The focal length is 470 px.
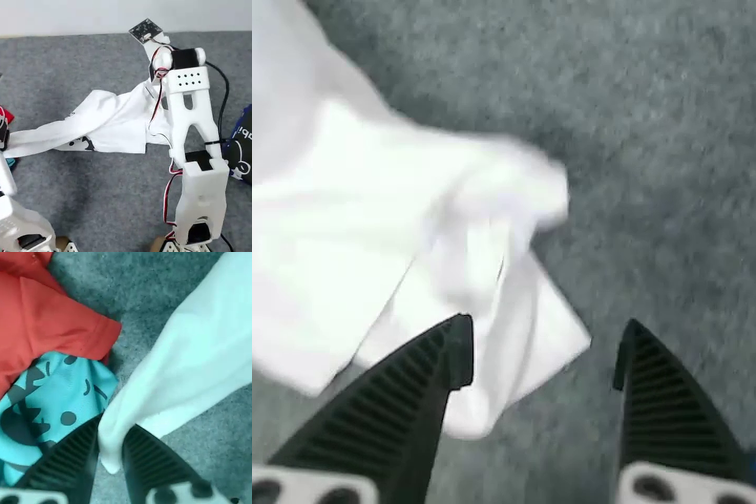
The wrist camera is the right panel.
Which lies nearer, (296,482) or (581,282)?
(296,482)

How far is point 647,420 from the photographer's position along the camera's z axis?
0.294 ft

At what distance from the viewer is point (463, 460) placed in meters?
0.242

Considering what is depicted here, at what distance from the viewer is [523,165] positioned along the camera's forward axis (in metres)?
0.221

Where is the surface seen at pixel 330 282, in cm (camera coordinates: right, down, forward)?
(-8.0, 1.4, 21.8)

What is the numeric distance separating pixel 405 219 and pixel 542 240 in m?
0.066

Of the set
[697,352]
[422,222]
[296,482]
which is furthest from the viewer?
[697,352]

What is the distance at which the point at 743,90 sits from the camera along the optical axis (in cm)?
23.2

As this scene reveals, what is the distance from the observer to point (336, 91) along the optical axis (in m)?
0.206

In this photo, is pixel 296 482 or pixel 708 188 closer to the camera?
pixel 296 482

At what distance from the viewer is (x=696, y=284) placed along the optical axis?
24.3cm

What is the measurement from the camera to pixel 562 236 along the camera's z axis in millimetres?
231

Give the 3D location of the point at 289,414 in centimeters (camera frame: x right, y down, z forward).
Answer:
(-10.2, 7.7, 22.7)

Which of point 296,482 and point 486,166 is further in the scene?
point 486,166

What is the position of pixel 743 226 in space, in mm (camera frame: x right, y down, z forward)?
(122, -13, 242)

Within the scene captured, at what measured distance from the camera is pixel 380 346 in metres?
0.227

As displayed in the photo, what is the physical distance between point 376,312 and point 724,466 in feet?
0.572

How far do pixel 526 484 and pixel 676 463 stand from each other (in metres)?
0.191

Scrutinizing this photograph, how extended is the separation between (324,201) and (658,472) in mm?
181

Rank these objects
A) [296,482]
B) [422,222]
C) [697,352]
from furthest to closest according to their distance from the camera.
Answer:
[697,352] → [422,222] → [296,482]

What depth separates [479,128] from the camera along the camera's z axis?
218 millimetres

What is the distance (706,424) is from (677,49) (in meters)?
0.194
